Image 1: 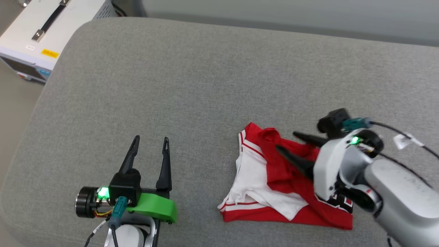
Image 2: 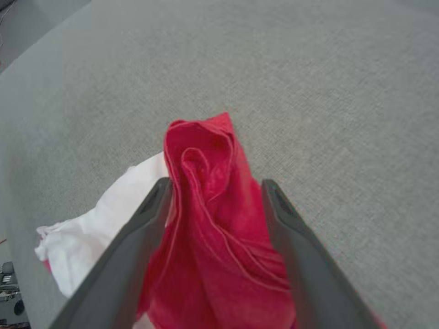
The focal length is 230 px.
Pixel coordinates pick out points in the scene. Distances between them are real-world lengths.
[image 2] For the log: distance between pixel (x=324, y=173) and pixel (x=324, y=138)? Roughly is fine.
About 3 cm, straight-line.
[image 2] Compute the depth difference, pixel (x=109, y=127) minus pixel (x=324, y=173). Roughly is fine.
Around 7 cm deeper.
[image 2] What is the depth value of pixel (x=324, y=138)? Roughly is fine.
It's about 17 cm away.
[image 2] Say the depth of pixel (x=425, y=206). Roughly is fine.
Its depth is about 14 cm.
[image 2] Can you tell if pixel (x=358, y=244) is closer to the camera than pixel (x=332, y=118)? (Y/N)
Y
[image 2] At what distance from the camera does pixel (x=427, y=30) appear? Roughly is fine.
The camera is 20 cm from pixel (x=427, y=30).
